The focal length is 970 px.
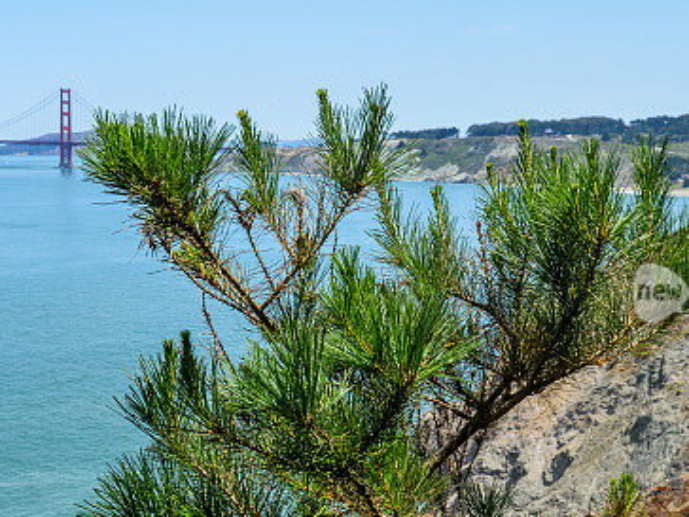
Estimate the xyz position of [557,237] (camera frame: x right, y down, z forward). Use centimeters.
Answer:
(143, -14, 661)

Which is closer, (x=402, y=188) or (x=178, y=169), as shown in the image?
(x=178, y=169)

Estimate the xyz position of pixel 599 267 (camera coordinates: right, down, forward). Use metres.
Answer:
(1.74, 0.07, 6.74)

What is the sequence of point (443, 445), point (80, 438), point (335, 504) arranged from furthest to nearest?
point (80, 438) > point (443, 445) > point (335, 504)

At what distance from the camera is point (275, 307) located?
7392mm

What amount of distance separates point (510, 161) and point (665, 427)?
27.7m

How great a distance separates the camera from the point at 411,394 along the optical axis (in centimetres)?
564

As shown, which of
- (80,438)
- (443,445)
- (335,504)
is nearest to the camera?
(335,504)

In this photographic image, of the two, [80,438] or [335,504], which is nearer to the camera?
[335,504]

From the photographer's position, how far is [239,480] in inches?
246

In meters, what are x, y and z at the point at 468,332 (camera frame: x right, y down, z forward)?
(0.91, 0.55, 7.19)

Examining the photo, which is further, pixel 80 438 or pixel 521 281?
pixel 80 438

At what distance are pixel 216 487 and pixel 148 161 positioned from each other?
218cm

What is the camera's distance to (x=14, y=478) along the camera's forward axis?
133 feet

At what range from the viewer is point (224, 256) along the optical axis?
7082 millimetres

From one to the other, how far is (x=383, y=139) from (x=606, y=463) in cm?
2864

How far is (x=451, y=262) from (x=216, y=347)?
73.2 inches

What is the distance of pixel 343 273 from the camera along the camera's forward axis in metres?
5.82

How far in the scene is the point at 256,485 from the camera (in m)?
6.31

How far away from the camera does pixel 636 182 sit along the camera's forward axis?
687 centimetres

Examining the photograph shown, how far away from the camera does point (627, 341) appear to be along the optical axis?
713 centimetres

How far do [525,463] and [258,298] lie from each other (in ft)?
107

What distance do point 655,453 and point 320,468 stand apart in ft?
93.2
